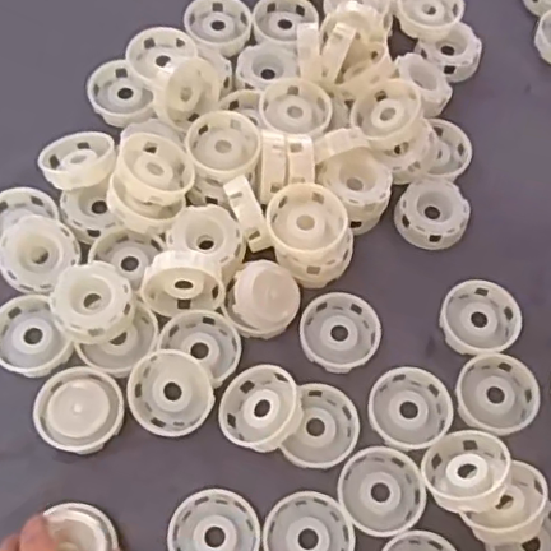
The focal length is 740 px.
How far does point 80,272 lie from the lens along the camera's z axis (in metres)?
0.606

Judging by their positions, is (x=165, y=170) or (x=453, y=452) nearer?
(x=453, y=452)

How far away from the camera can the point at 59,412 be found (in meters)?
0.574

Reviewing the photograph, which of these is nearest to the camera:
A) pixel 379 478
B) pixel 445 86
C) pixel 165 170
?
pixel 379 478

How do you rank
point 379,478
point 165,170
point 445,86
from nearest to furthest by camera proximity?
point 379,478 → point 165,170 → point 445,86

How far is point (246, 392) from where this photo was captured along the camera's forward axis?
0.596 metres

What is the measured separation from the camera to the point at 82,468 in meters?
0.573

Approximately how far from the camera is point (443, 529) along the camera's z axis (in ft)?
1.781

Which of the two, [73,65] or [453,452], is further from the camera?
[73,65]

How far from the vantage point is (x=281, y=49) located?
2.456ft

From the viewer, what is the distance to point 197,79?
71.1cm

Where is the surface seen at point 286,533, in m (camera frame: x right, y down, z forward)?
(0.008, 0.195, 0.550)

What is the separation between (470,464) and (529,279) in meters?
0.190

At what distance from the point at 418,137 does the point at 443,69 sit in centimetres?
11.4

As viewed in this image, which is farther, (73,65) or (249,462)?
(73,65)

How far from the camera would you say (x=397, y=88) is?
2.286 feet

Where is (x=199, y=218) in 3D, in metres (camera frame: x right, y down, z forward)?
(-0.064, -0.048, 0.632)

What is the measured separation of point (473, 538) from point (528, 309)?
21.0 cm

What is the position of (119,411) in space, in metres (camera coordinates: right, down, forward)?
(-0.124, 0.108, 0.586)

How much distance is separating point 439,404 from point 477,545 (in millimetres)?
114

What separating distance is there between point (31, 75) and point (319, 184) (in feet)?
1.094

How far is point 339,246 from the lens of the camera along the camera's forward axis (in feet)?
2.008

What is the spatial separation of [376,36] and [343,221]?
0.733 ft
